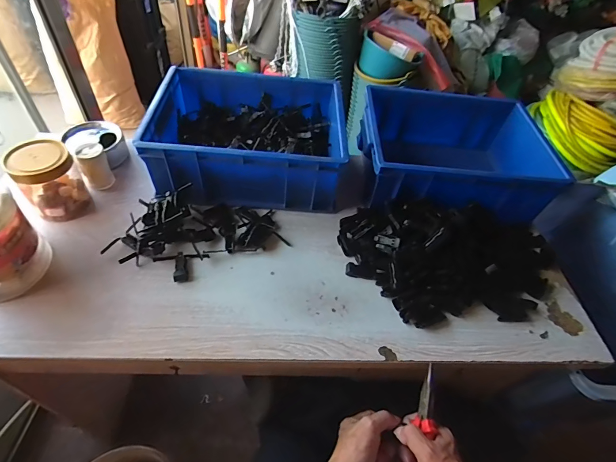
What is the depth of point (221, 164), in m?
0.613
